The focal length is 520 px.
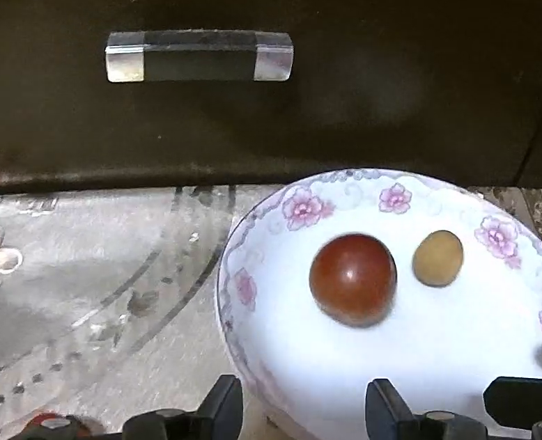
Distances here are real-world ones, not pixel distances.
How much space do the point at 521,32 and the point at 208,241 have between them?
8.45 inches

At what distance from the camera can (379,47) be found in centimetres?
26.1

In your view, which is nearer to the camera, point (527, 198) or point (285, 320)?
point (285, 320)

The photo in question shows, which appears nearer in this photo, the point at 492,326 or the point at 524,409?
the point at 524,409

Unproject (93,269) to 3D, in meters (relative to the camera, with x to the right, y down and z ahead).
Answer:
(-0.092, 0.024, 0.255)

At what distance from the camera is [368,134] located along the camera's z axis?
298 mm

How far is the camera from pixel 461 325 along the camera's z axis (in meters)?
0.24

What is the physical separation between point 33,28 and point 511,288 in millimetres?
279

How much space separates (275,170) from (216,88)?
0.215ft

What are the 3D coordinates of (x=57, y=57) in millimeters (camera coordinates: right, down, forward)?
(-107, -83, 236)

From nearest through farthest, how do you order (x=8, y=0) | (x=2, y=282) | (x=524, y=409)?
(x=524, y=409) < (x=8, y=0) < (x=2, y=282)

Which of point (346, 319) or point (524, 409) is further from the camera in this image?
point (346, 319)

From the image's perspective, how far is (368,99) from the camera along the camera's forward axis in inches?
11.09

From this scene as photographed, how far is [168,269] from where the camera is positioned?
26.1cm

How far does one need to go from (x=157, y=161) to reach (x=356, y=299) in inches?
5.50

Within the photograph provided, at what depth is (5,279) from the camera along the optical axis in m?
0.24

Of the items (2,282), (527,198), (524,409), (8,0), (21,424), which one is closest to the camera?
(524,409)

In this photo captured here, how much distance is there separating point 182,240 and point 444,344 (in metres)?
0.15

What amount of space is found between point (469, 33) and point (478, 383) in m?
0.19

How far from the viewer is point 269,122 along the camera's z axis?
0.931 feet

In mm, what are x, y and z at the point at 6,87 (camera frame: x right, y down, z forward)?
(-138, -72, 240)

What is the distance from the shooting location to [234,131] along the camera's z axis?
284 millimetres

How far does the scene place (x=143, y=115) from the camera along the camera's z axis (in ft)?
0.88
